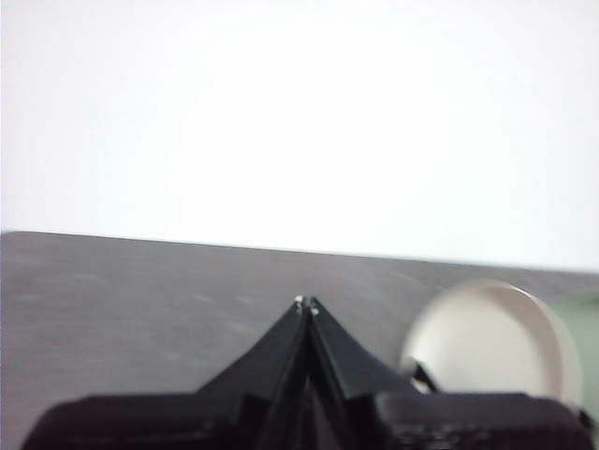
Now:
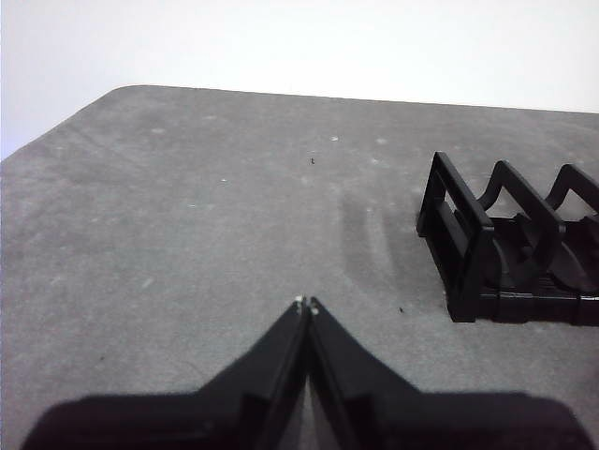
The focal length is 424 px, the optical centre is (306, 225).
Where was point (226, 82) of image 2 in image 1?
[101, 228]
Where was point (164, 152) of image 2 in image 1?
[27, 327]
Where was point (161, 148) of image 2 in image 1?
[24, 322]
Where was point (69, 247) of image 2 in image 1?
out of view
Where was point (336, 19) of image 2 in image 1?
[205, 181]
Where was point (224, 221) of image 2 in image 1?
hidden
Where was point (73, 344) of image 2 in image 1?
out of view
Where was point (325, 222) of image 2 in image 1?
hidden
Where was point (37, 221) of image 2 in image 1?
out of view
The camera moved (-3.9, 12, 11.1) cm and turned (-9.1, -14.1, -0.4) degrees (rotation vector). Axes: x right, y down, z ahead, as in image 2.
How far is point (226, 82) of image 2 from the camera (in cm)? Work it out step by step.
Match in image 1: (101, 228)
Lens distortion: small
With the camera's turn undone = (101, 228) rotated by (9.1, 14.1, 0.4) degrees = (217, 161)
Shift in y = 161 - 82 = 79 px
Pixels from centre = 161 - 225 = -64 px
Depth = (focal length * move down - pixels from centre * move ahead) / shift = (424 * 12 - (-64) * 11.1) / 79 = (5088 - (-710.4)) / 79 = 5798.4 / 79 = 73.4 cm
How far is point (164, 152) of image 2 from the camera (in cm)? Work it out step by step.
Match in image 1: (27, 327)
Lens distortion: small
With the camera's turn undone = (27, 327) rotated by (9.1, 14.1, 0.4) degrees = (162, 249)
Shift in y = 249 - 152 = 97 px
Pixels from centre = 249 - 225 = 24 px
Depth = (focal length * move down - pixels from centre * move ahead) / shift = (424 * 12 - 24 * 11.1) / 97 = (5088 - 266.4) / 97 = 4821.6 / 97 = 49.7 cm
